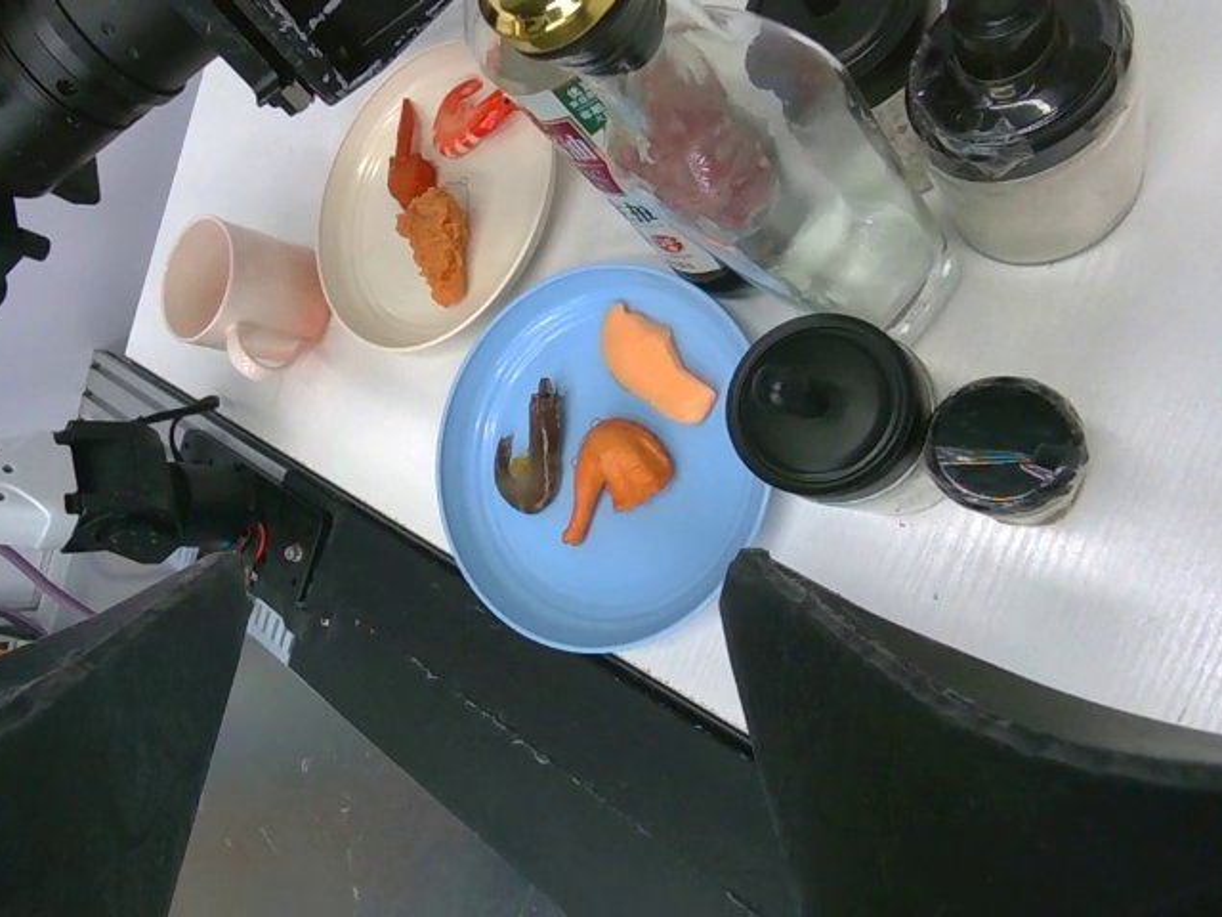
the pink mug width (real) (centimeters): 12
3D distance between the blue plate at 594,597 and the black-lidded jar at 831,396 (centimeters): 20
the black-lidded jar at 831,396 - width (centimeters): 6
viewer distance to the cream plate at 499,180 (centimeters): 51
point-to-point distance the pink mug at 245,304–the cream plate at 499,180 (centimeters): 18
